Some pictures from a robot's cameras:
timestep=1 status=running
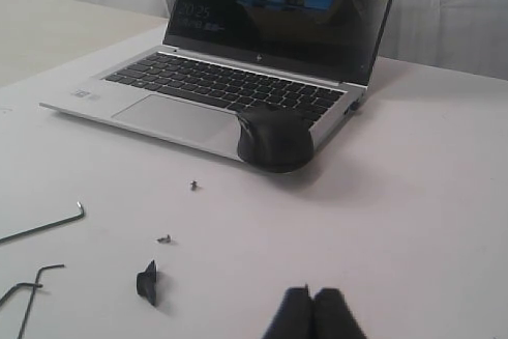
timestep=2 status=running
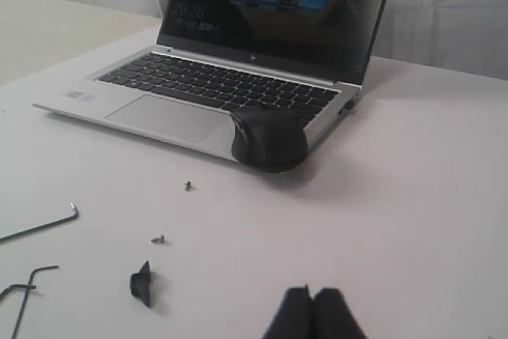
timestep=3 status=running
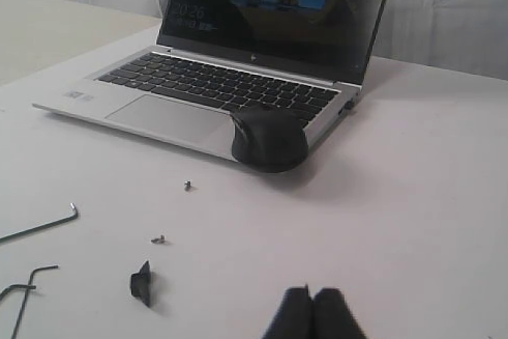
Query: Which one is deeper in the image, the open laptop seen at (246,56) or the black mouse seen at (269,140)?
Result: The open laptop.
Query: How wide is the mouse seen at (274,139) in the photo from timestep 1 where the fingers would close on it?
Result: 6.5cm.
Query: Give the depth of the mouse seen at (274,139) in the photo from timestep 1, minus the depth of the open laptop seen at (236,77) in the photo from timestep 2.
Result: -17.8cm.
